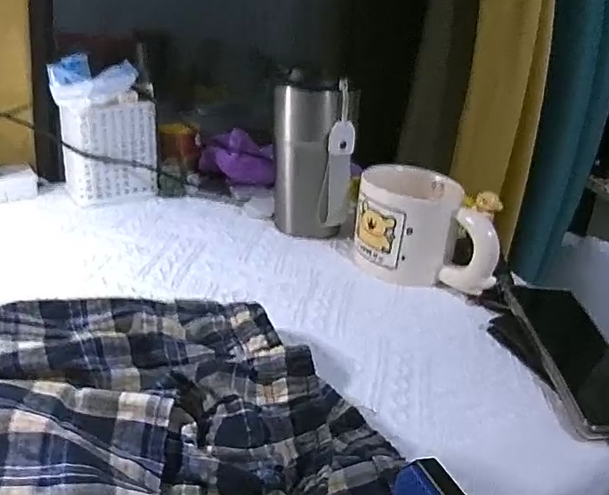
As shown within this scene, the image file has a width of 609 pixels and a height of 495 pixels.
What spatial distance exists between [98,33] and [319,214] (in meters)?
0.357

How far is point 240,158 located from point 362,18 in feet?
1.181

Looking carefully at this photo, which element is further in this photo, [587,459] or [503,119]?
[503,119]

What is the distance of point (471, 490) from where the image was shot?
0.281 m

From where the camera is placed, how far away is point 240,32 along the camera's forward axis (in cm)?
71.2

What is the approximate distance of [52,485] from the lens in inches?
7.26

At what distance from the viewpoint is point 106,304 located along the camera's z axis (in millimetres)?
345

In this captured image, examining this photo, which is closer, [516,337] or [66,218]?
[516,337]

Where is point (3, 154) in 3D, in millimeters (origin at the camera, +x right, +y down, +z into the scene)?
(-367, -125, 606)

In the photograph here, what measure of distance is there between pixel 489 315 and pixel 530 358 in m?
0.069

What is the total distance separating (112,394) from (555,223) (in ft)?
2.932

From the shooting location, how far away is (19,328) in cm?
30.4

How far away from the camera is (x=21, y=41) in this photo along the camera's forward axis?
0.545 meters

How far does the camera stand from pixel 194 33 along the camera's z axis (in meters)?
0.678

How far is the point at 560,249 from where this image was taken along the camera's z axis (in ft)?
3.290

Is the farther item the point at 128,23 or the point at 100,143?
the point at 128,23

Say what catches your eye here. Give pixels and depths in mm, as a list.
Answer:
- white basket [109, 143]: 565 mm
- mug [407, 228]: 465 mm
- phone [585, 361]: 377 mm
- steel tumbler [309, 161]: 516 mm

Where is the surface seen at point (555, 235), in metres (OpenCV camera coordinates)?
(0.483, -0.033, 0.975)
